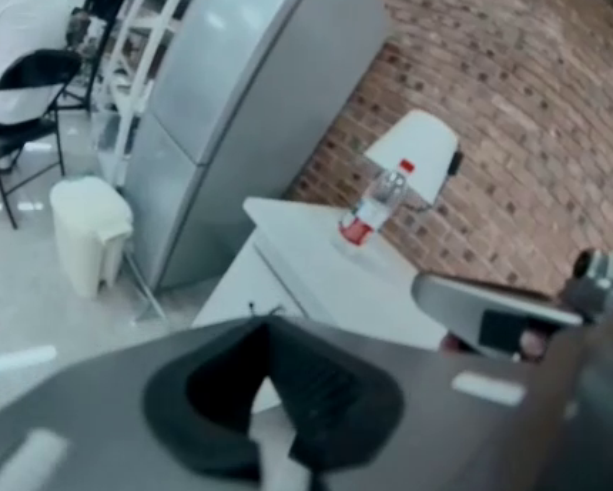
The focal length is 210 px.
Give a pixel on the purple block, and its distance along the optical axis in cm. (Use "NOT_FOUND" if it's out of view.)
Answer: NOT_FOUND
